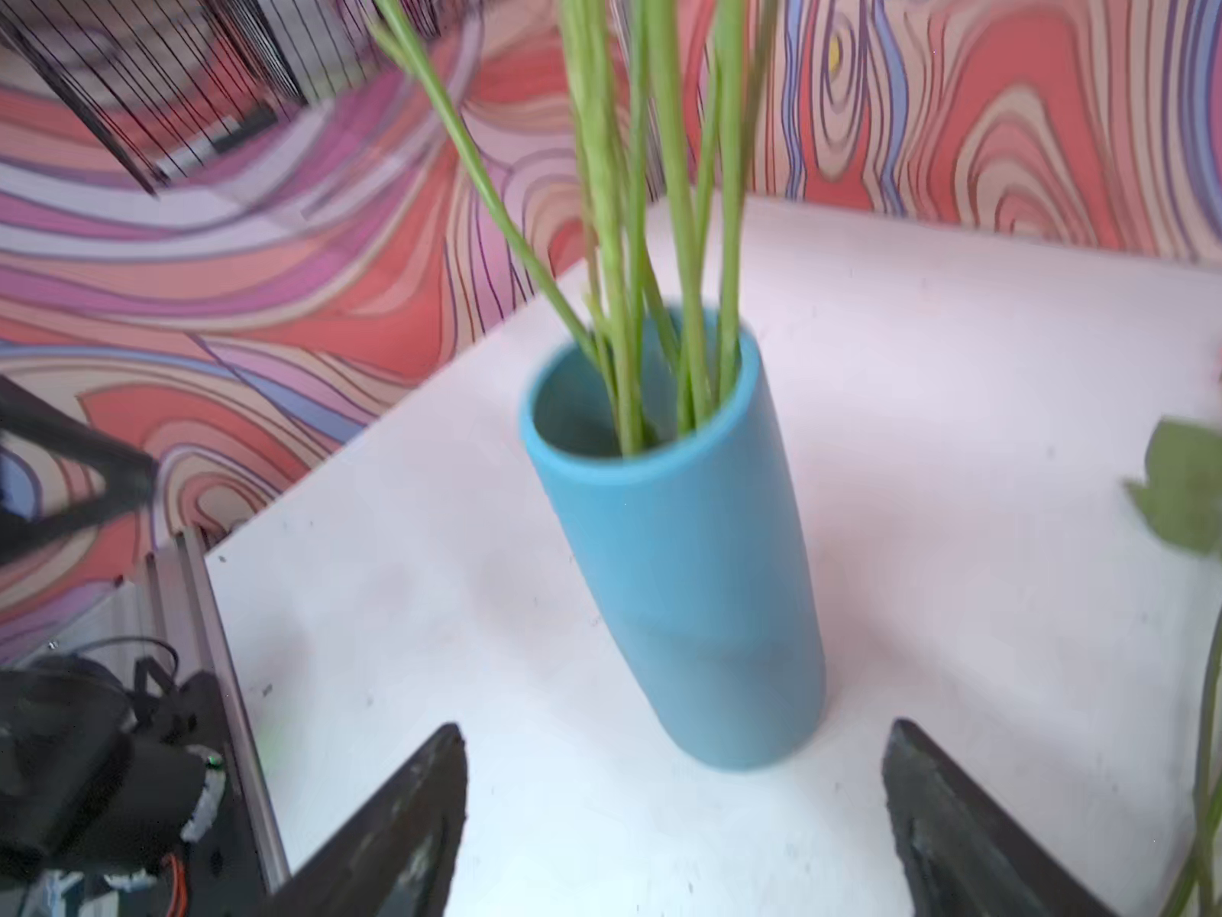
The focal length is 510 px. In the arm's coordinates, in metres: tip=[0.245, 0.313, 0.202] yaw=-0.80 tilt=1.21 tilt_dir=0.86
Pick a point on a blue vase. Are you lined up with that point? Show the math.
Blue vase: pixel (683, 533)
Going straight down, the gripper lands at: (774, 877)
Gap right in the image ~ -0.002 m
Gap up in the image ~ 0.057 m
Image right, in the arm's axes = (cos(yaw), sin(yaw)) = (cos(-0.80), sin(-0.80)) = (0.697, -0.717)
Image up, in the arm's axes = (-sin(yaw), cos(yaw)) = (0.717, 0.697)
Move = gap right * image right + gap up * image up = -0.002 * (0.697, -0.717) + 0.057 * (0.717, 0.697) = (0.039, 0.041) m
Target = tip + move = (0.245, 0.313) + (0.039, 0.041) = (0.284, 0.354) m
Length of the move = sqrt(0.039**2 + 0.041**2) = 0.057 m
Lined up (within 0.02 m)? 0.057 >= 0.02, so no
